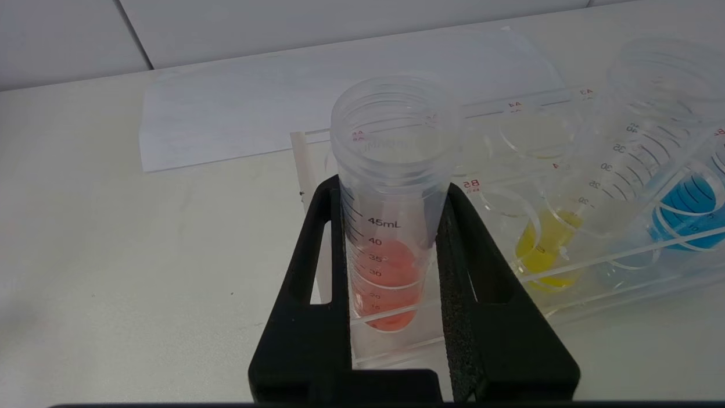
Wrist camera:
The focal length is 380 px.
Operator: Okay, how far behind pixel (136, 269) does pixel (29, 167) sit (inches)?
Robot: From the camera, pixel (29, 167) is more distant than pixel (136, 269) by 1.6 inches.
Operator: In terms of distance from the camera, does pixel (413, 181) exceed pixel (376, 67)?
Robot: No
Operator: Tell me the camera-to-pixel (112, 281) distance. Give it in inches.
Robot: From where the picture was taken, pixel (112, 281) is about 7.7 inches away.
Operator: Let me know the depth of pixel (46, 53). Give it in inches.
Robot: Pixel (46, 53) has a depth from the camera of 10.6 inches.
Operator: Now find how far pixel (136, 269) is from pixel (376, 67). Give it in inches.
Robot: A straight line from pixel (376, 67) to pixel (136, 269) would be 8.5 inches long.
